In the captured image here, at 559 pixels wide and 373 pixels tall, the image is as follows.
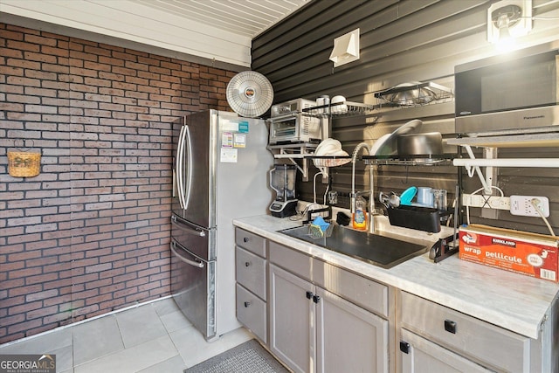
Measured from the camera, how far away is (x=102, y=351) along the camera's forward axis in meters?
2.29

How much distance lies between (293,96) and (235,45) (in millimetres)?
1146

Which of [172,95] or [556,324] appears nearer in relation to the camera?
[556,324]

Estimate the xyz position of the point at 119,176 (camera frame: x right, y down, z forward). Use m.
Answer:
(-1.60, -0.10, 2.83)

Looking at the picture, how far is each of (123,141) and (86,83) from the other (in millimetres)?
595

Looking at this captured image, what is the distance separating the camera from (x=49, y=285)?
2527mm

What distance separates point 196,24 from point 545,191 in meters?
3.38

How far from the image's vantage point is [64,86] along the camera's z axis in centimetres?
254

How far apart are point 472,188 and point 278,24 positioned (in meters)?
2.58

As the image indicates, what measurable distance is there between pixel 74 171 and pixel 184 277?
141 cm

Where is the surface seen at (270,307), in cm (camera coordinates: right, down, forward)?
(-7, 90, 210)

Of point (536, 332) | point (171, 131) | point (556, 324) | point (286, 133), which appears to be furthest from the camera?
point (171, 131)

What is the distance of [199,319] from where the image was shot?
8.15 ft

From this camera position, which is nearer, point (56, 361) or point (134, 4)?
point (56, 361)

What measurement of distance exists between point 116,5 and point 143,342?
308cm

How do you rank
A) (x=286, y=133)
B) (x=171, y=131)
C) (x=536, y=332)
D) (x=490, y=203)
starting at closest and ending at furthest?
(x=536, y=332), (x=490, y=203), (x=286, y=133), (x=171, y=131)

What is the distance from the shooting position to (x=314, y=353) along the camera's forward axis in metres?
1.72

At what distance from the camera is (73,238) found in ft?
8.63

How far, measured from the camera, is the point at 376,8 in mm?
2125

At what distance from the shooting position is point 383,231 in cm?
209

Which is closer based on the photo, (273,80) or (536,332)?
(536,332)

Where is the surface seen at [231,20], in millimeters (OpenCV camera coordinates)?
(-524, -1826, 3113)

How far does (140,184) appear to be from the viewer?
2.95 m
